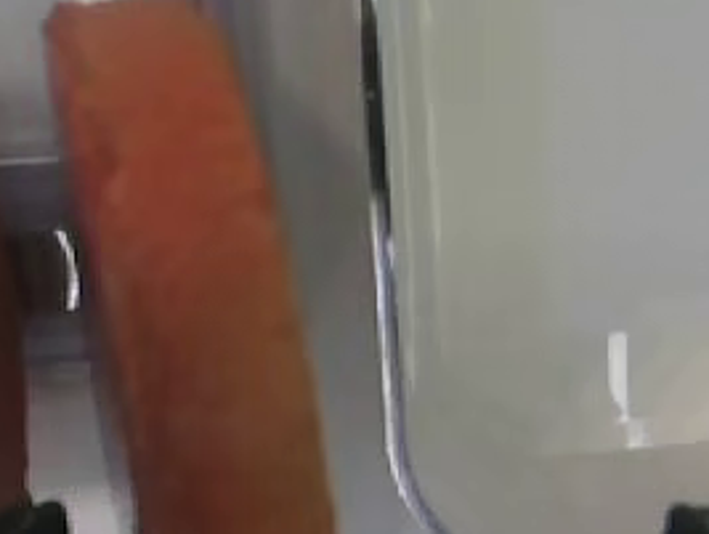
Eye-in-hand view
Operator: How far off is point <524, 187> from whoever took this picture? Tell me briefly.
Robot: 20 centimeters from the camera.
Operator: How far off is point <654, 362> from whoever took this picture? Tell me briefly.
Robot: 22 centimeters from the camera.
Operator: How far off is point <460, 407> from whoever took this picture? Tell me briefly.
Robot: 21 centimeters from the camera.
Operator: How far off is point <341, 296> from whoever took this picture? Tell me briefly.
Robot: 21 centimeters from the camera.
Operator: How far off is point <102, 197> from whoever took this picture? Tell me briefly.
Robot: 11 centimeters from the camera.
